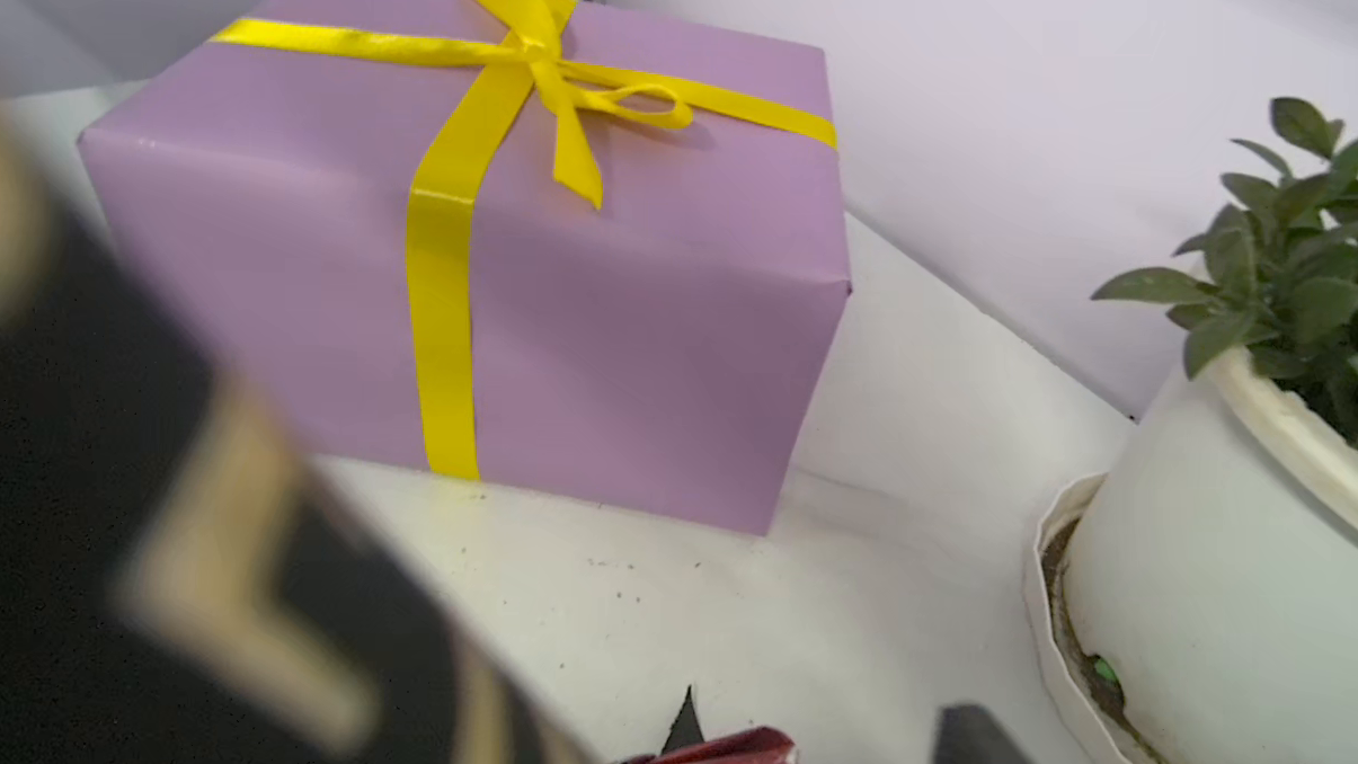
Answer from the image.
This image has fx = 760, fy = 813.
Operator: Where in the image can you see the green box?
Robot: No green box in view
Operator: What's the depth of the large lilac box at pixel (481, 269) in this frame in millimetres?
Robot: 239
